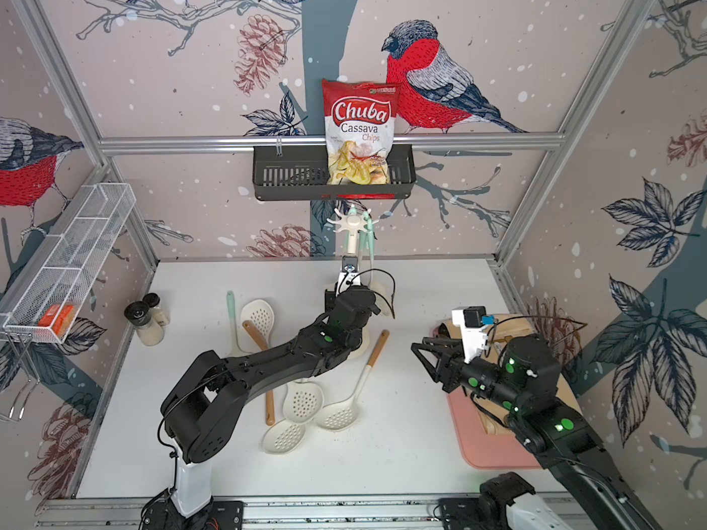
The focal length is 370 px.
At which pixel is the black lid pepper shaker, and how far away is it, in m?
(137, 313), 0.957 m
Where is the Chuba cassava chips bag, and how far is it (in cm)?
(361, 117), 83.0 cm
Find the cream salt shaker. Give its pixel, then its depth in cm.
(160, 317), 103.2 cm
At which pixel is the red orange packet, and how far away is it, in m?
(59, 318), 0.668 m
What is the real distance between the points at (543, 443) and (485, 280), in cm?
75.4
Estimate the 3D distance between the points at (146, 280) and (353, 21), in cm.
95.8
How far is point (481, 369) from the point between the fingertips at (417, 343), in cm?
13.0
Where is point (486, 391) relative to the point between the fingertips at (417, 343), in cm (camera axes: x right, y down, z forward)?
7.8, 6.1, -11.3
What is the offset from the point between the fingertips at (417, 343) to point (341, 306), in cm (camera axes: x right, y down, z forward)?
-15.2, -7.5, -6.5
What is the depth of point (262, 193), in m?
0.934
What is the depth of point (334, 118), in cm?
84.5
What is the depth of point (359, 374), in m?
0.957
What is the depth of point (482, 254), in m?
1.276
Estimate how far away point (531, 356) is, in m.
0.522
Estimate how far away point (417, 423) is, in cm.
88.1
